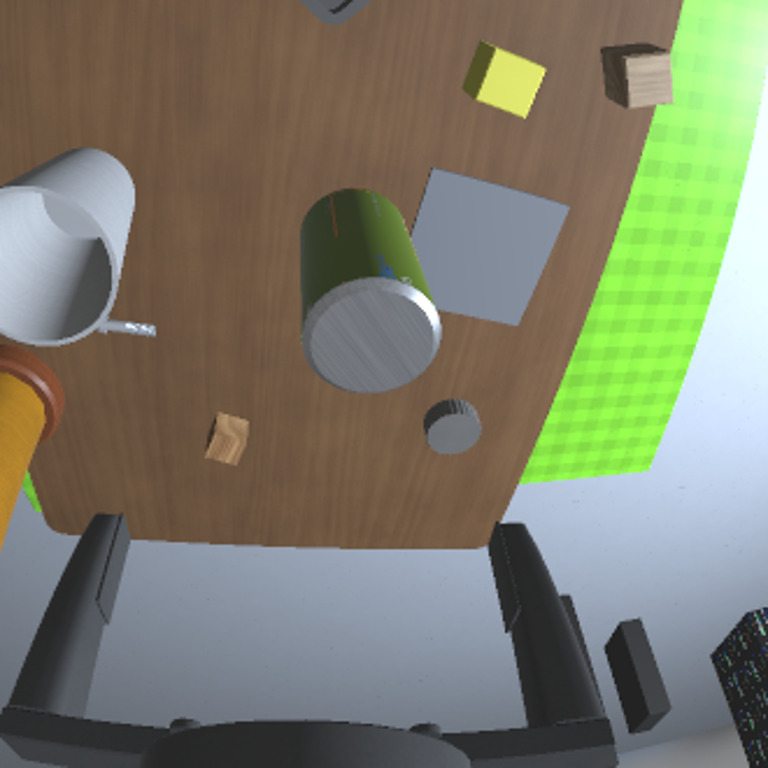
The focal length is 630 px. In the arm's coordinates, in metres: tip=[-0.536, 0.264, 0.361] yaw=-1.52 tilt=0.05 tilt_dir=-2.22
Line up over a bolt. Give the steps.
Bolt: pixel (126, 326)
Spot straight below the gripper: (299, 148)
Offset right in the image ≈ -0.116 m
Offset up in the image ≈ -0.118 m
Image right, in the arm's axes = (cos(yaw), sin(yaw)) = (cos(-1.52), sin(-1.52)) = (0.051, -0.999)
Image up, in the arm's axes = (-sin(yaw), cos(yaw)) = (0.999, 0.051)
Move = offset right × image right + offset up × image up = -0.116 × (0.051, -0.999) + (-0.118) × (0.999, 0.051) = (-0.124, 0.110) m
Target = tip + move = (-0.536, 0.264) + (-0.124, 0.110) = (-0.660, 0.374) m
Distance to move = √((-0.124)² + 0.110²) = 0.166 m
Lined up before the move (within 0.02 m)? 0.166 ≥ 0.02, so no
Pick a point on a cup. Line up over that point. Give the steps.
Cup: pixel (47, 247)
Spot straight below the gripper: (299, 148)
Offset right in the image ≈ -0.154 m
Offset up in the image ≈ -0.048 m
Image right, in the arm's axes = (cos(yaw), sin(yaw)) = (cos(-1.52), sin(-1.52)) = (0.051, -0.999)
Image up, in the arm's axes = (-sin(yaw), cos(yaw)) = (0.999, 0.051)
Move = offset right × image right + offset up × image up = -0.154 × (0.051, -0.999) + (-0.048) × (0.999, 0.051) = (-0.056, 0.151) m
Target = tip + move = (-0.536, 0.264) + (-0.056, 0.151) = (-0.592, 0.415) m
Distance to move = √((-0.056)² + 0.151²) = 0.161 m
Lined up before the move (within 0.02 m)? 0.161 ≥ 0.02, so no
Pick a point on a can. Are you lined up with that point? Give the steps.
Can: pixel (364, 294)
Spot straight below the gripper: (299, 148)
Offset right in the image ≈ 0.029 m
Offset up in the image ≈ -0.029 m
Image right, in the arm's axes = (cos(yaw), sin(yaw)) = (cos(-1.52), sin(-1.52)) = (0.051, -0.999)
Image up, in the arm's axes = (-sin(yaw), cos(yaw)) = (0.999, 0.051)
Move = offset right × image right + offset up × image up = 0.029 × (0.051, -0.999) + (-0.029) × (0.999, 0.051) = (-0.027, -0.030) m
Target = tip + move = (-0.536, 0.264) + (-0.027, -0.030) = (-0.563, 0.234) m
Distance to move = √((-0.027)² + (-0.030)²) = 0.040 m
Lined up (within 0.02 m)? 0.040 ≥ 0.02, so no
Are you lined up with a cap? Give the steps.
Cap: pixel (452, 427)
Spot straight below the gripper: (299, 148)
Offset right in the image ≈ 0.118 m
Offset up in the image ≈ -0.205 m
Image right, in the arm's axes = (cos(yaw), sin(yaw)) = (cos(-1.52), sin(-1.52)) = (0.051, -0.999)
Image up, in the arm's axes = (-sin(yaw), cos(yaw)) = (0.999, 0.051)
Move = offset right × image right + offset up × image up = 0.118 × (0.051, -0.999) + (-0.205) × (0.999, 0.051) = (-0.199, -0.128) m
Target = tip + move = (-0.536, 0.264) + (-0.199, -0.128) = (-0.735, 0.136) m
Distance to move = √((-0.199)² + (-0.128)²) = 0.237 m
Lined up (within 0.02 m)? 0.237 ≥ 0.02, so no
